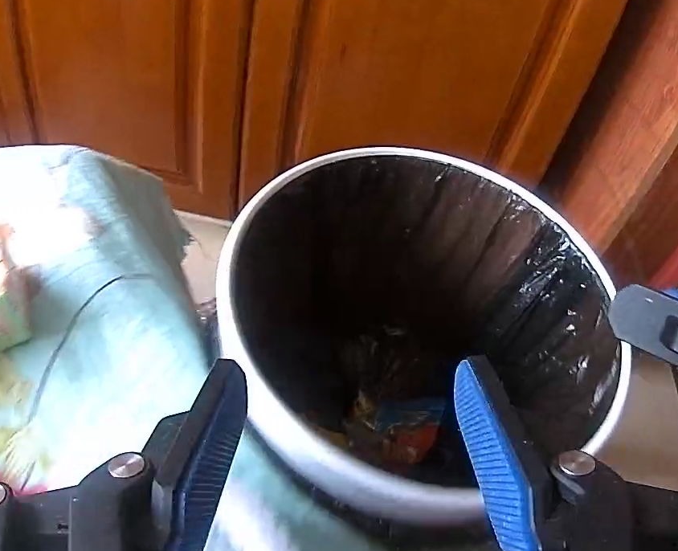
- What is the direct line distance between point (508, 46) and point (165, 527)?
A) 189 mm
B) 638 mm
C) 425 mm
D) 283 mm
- B
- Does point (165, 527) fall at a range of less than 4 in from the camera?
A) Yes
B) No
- A
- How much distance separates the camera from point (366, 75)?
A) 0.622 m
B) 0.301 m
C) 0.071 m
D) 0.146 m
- A
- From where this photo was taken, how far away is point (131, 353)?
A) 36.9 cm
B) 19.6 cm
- B
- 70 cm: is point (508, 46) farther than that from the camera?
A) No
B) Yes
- A
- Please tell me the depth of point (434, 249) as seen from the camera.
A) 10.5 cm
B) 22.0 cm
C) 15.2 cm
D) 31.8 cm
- D
